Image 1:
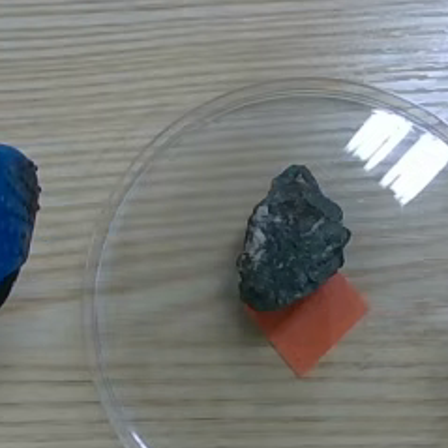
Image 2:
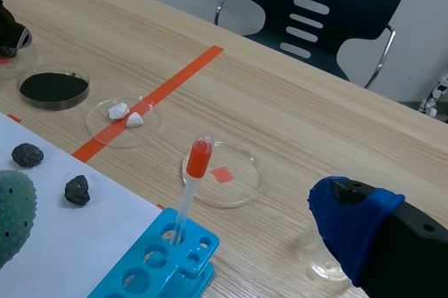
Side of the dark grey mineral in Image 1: right.
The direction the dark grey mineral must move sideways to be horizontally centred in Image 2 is right.
